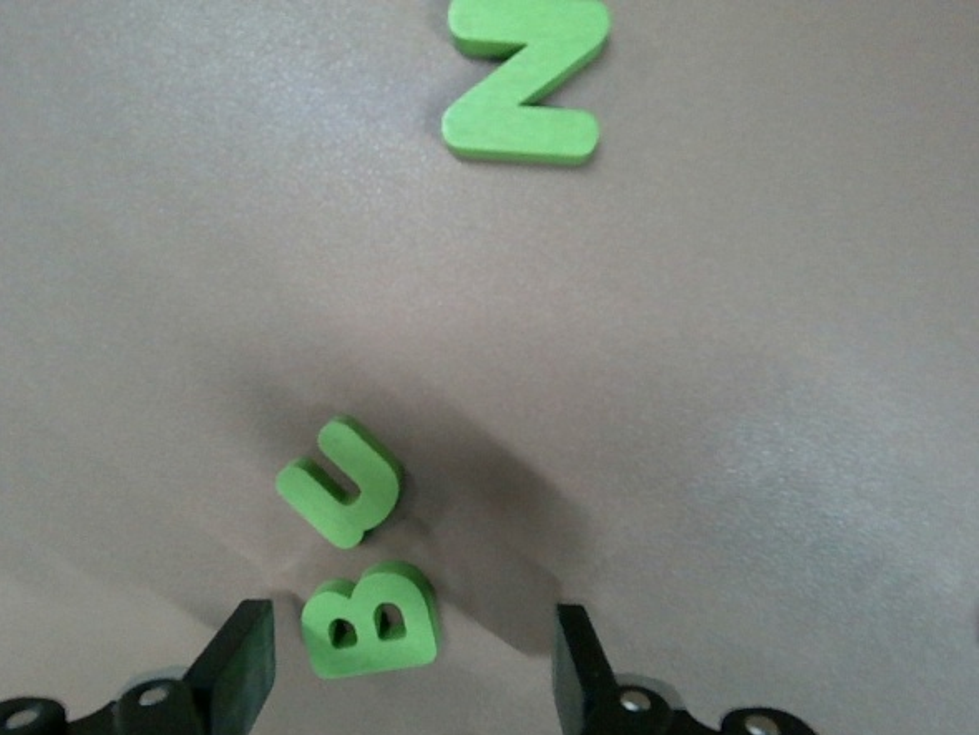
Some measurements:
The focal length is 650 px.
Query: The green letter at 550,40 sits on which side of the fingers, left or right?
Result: Right.
